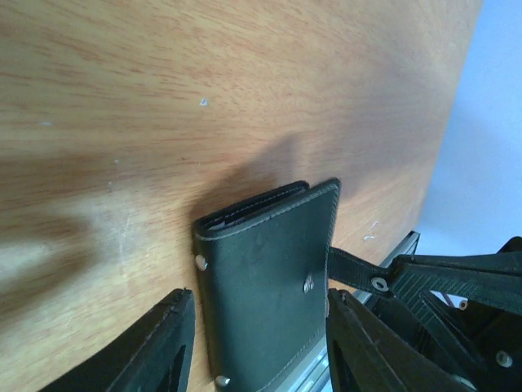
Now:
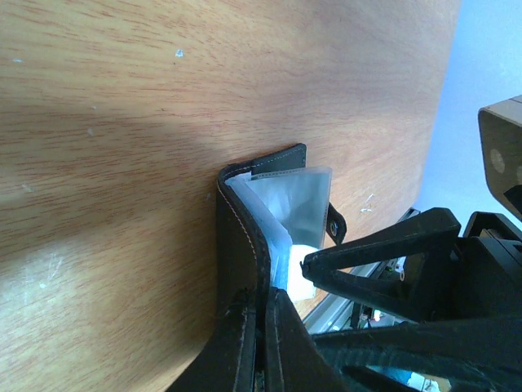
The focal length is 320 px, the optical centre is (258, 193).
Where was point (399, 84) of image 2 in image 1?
[409, 114]
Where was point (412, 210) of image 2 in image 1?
[412, 232]
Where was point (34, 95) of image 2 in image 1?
[59, 156]
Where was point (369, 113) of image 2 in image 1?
[380, 145]
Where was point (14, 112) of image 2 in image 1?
[38, 173]
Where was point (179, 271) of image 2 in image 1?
hidden
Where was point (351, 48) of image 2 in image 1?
[367, 84]
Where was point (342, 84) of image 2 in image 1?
[356, 119]
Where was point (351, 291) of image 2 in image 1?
moved
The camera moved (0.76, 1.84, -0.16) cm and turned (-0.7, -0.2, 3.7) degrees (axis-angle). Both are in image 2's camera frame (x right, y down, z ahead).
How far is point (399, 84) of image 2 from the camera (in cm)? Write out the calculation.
In image 1: (409, 114)
Lens distortion: small
With the camera's turn undone = (409, 114) rotated by (0.7, 0.2, -3.7) degrees = (405, 100)
Shift in y = 100 - 84 = 16 px
Pixels from centre = 100 - 193 = -93 px
Depth = (focal length * move down - pixels from centre * move ahead) / shift = (320 * 1.84 - (-93) * (-0.16)) / 16 = (588.8 - 14.88) / 16 = 573.92 / 16 = 35.9 cm
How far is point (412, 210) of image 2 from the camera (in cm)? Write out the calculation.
In image 1: (412, 232)
Lens distortion: small
With the camera's turn undone = (412, 232) rotated by (0.7, 0.2, -3.7) degrees = (415, 218)
Shift in y = 218 - 210 = 8 px, too small to triangulate
Depth by eye ~ 69.4 cm
